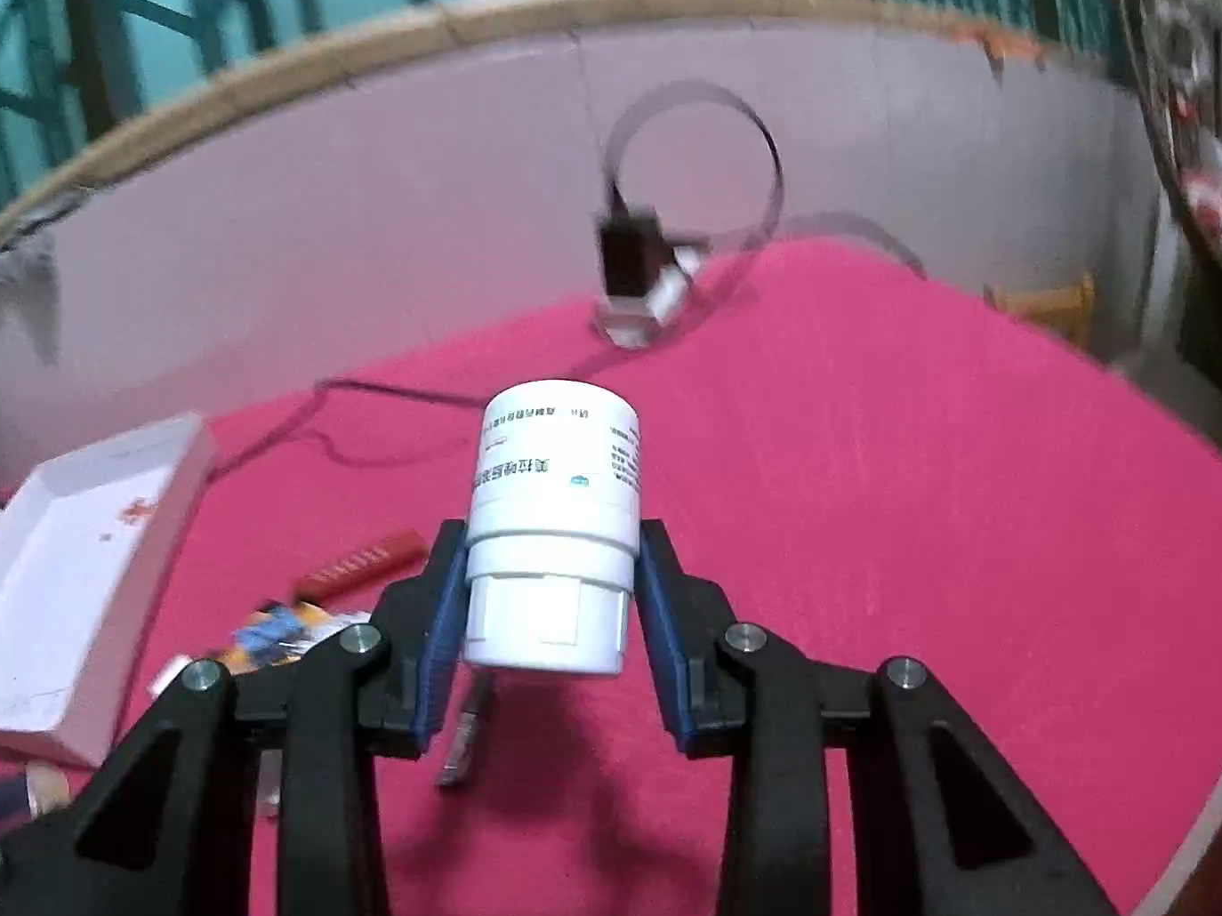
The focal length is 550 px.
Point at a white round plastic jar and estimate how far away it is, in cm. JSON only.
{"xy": [554, 522], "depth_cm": 10.0}
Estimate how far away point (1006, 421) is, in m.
0.252
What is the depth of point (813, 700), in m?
0.061
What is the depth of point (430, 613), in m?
0.086
